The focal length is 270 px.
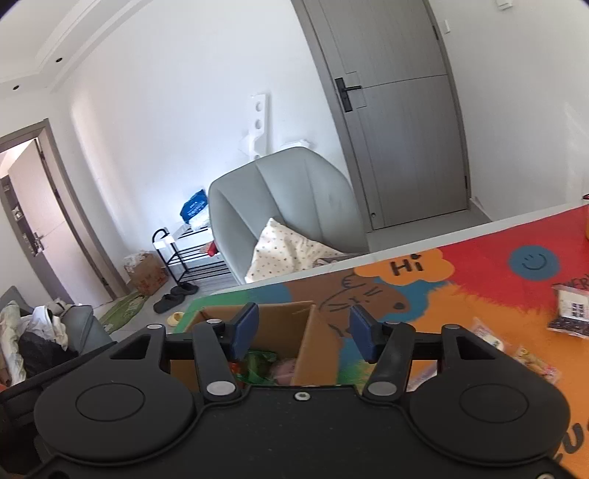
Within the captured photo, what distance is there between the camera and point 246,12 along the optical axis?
1300 millimetres

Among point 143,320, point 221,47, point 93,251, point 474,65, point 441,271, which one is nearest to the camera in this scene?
point 441,271

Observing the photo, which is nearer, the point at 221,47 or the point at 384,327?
the point at 384,327

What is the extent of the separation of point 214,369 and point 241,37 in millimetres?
1953

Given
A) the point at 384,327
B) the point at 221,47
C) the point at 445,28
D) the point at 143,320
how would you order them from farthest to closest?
the point at 143,320
the point at 221,47
the point at 445,28
the point at 384,327

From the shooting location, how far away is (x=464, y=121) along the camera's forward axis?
1479mm

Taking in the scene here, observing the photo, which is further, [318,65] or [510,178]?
[318,65]

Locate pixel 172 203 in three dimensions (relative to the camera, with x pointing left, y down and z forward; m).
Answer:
(1.061, -0.321, 2.060)

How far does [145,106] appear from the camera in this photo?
166.1 cm

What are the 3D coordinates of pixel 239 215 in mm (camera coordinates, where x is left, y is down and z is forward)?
(195, -84, 828)

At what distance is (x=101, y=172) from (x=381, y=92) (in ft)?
7.927

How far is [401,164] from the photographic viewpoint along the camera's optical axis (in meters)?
1.737

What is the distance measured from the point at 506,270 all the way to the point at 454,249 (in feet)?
0.344

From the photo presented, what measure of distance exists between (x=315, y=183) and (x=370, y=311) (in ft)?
1.964

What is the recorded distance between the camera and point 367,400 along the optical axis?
0.053 m

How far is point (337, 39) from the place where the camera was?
136.9 cm

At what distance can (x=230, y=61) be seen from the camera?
1.487 meters

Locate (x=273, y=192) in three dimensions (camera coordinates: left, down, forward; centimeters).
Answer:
(9.5, -16.4, 89.2)

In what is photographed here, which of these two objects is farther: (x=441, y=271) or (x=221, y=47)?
(x=221, y=47)

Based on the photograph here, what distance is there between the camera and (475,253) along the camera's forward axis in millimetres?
387

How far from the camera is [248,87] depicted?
1576 mm

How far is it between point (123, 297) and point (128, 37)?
2466 millimetres

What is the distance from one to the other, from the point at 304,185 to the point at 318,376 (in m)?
0.737
